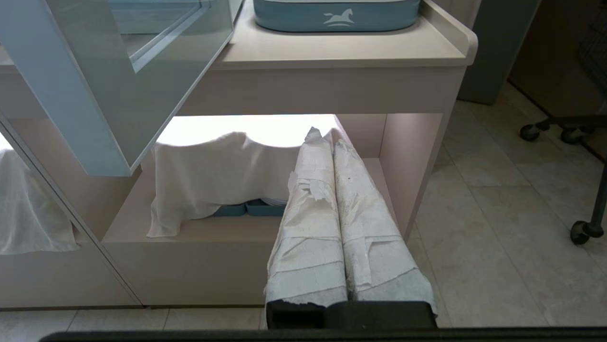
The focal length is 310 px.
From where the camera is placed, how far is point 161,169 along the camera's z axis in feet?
2.62

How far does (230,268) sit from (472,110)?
5.900ft

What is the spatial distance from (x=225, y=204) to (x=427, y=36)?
640 millimetres

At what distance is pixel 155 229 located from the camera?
0.87 metres

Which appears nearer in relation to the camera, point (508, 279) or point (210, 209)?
point (210, 209)

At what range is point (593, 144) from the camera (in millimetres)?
1704

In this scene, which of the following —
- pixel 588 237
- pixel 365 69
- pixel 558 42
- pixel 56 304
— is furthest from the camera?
pixel 558 42

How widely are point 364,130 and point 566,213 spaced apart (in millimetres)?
1118

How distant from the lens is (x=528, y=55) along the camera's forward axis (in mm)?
2076

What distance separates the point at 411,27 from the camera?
61.6 cm

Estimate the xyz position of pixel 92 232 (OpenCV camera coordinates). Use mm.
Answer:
(-561, 164, 825)

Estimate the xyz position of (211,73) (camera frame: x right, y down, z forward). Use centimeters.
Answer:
(-15.5, -16.4, 52.5)

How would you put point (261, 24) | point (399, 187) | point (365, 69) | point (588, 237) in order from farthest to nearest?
point (588, 237) → point (399, 187) → point (261, 24) → point (365, 69)

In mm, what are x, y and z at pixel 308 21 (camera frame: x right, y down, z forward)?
(10, -283, 588)

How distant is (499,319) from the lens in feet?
3.47

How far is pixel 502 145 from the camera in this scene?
1744 mm

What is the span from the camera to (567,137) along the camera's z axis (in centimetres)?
175.7

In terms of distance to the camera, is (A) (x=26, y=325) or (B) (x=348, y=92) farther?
(A) (x=26, y=325)

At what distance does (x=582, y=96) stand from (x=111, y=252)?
7.834 ft

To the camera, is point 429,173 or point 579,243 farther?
point 579,243

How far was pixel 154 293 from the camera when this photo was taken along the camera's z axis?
40.75 inches

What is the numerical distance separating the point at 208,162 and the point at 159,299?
23.51 inches

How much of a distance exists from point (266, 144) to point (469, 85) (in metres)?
1.81
